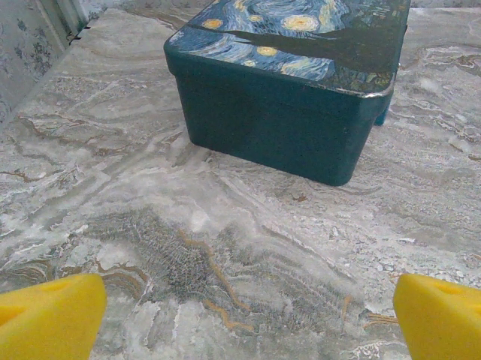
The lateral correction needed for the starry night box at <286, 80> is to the right.
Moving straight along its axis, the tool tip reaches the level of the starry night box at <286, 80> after 8.8cm.
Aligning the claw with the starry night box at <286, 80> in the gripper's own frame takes 1.9cm right and 5.3cm up.
